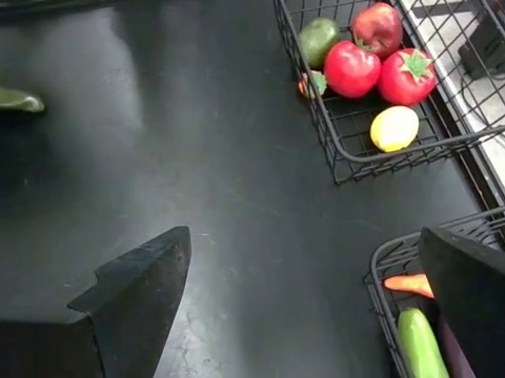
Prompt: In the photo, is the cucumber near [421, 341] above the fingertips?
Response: no

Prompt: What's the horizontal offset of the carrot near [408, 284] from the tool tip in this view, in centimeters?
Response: right by 12 centimeters

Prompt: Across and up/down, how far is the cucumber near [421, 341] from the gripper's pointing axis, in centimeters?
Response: right by 12 centimeters and down by 20 centimeters

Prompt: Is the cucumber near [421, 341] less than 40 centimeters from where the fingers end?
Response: yes

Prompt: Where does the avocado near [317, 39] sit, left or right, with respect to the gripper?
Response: right

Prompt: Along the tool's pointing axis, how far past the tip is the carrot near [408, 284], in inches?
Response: around 8 inches

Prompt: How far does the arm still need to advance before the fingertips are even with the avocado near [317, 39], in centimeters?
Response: around 38 centimeters

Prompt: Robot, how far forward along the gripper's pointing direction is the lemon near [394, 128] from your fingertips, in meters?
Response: around 0.30 meters

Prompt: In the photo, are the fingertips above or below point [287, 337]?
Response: above

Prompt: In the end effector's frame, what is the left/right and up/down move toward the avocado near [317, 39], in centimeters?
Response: right by 3 centimeters and up by 8 centimeters

